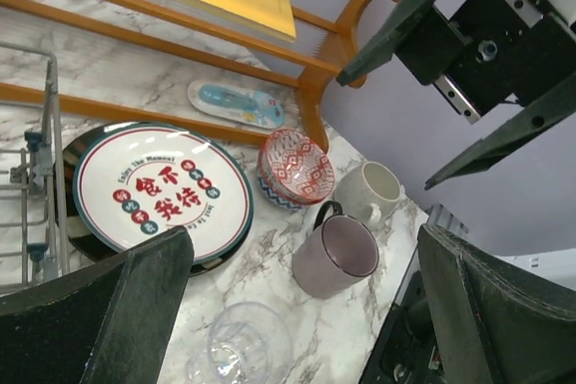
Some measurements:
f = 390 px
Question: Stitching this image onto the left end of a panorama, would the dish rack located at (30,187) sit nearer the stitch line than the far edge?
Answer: no

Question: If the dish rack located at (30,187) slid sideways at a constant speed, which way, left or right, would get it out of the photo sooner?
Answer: left

